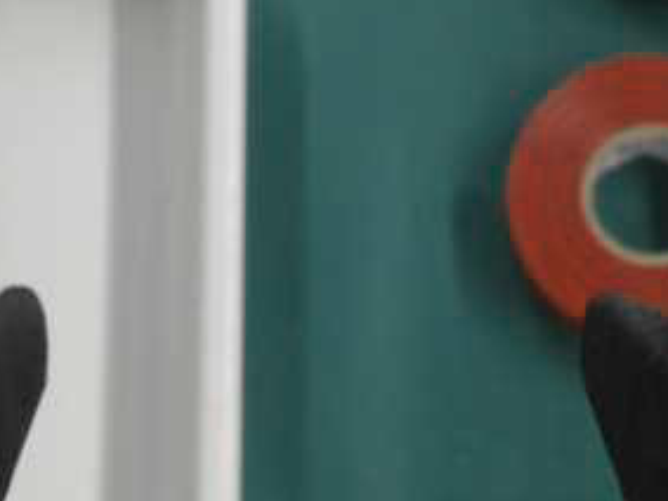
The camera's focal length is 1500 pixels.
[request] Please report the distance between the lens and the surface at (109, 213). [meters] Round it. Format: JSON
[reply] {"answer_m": 0.41}
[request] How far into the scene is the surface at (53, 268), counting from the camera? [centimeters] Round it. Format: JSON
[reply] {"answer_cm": 41}
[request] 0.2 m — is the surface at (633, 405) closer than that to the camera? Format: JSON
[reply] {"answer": true}
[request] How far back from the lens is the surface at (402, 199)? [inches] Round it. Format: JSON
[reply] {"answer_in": 16}
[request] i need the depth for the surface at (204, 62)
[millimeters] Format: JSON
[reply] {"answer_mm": 382}
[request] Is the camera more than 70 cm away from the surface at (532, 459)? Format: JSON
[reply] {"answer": false}
